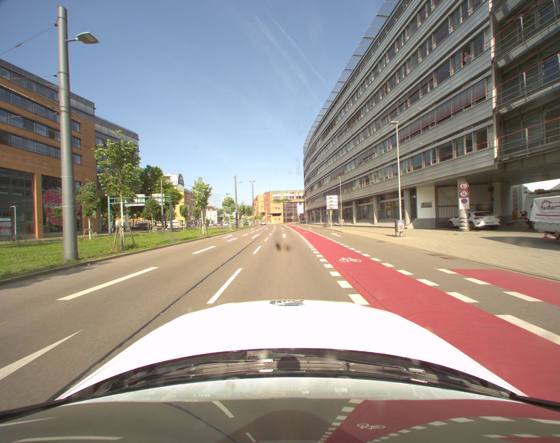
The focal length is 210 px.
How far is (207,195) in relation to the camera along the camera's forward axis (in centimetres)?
2269

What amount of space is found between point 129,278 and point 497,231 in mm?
20963

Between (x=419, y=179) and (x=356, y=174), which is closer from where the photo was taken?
(x=419, y=179)

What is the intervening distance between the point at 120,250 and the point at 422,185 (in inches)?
1018

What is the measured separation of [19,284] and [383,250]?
12120 mm

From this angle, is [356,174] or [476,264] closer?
[476,264]

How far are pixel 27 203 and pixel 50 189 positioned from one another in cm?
402

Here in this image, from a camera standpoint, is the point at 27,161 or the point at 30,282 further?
the point at 27,161

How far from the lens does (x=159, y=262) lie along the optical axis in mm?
7813

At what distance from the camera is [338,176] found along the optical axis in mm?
37104

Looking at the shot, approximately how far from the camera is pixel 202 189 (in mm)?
21856

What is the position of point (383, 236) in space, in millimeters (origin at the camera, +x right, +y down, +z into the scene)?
(7987, 1256, 16865)

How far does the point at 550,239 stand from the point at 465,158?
793 cm

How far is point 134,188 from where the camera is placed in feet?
37.4

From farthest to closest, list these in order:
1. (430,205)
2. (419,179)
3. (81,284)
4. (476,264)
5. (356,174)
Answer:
(356,174) > (430,205) > (419,179) > (476,264) > (81,284)

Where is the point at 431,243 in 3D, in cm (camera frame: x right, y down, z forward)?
(821, 124, 1163)

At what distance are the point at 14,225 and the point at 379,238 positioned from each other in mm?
49675

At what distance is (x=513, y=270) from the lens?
585cm

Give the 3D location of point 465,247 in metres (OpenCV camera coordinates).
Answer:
(8.41, 1.24, 9.69)

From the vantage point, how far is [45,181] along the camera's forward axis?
3925 centimetres

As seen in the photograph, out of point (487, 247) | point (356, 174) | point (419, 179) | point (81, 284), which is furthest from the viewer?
point (356, 174)

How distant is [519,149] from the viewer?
14.2 meters

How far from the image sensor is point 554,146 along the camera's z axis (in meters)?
12.3
